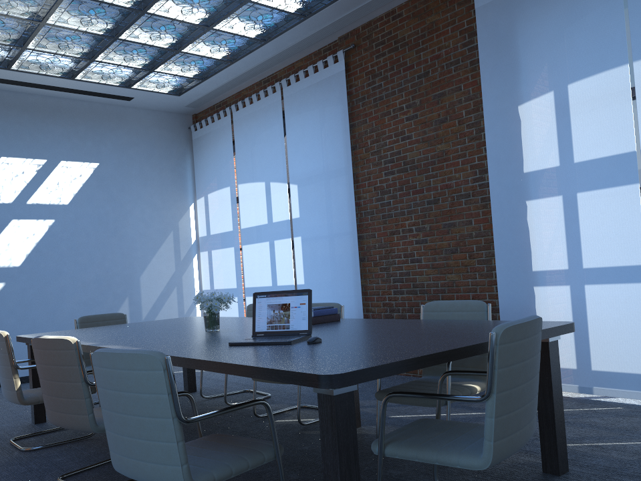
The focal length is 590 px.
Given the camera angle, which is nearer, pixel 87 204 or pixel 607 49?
pixel 607 49

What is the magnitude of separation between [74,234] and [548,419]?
7.32m

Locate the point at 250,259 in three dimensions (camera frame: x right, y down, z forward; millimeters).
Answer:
(-1007, 277, 8593)

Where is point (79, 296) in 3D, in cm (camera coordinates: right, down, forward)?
(-348, 82, 855)

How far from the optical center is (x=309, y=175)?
7.54 m

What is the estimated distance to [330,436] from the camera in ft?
7.19

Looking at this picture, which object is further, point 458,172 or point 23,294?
point 23,294

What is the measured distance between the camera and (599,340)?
4.73m

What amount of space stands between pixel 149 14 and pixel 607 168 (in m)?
4.70

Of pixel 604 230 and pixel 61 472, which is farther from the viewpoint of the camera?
pixel 604 230

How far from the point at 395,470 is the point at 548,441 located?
87 centimetres

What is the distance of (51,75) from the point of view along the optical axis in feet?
25.6

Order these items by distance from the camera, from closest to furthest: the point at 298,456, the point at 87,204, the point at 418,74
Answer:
1. the point at 298,456
2. the point at 418,74
3. the point at 87,204

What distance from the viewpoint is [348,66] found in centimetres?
705

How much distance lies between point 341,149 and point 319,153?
408 millimetres

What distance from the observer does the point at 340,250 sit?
710cm

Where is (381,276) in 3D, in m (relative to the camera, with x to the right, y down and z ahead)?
(0.69, 0.41, 6.69)

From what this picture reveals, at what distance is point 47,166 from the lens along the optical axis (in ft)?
27.7

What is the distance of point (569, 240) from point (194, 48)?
4876 millimetres

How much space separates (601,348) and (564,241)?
0.91 metres

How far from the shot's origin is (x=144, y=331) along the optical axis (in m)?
4.84

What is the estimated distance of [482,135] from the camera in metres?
5.64

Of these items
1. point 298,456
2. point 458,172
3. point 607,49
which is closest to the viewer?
point 298,456
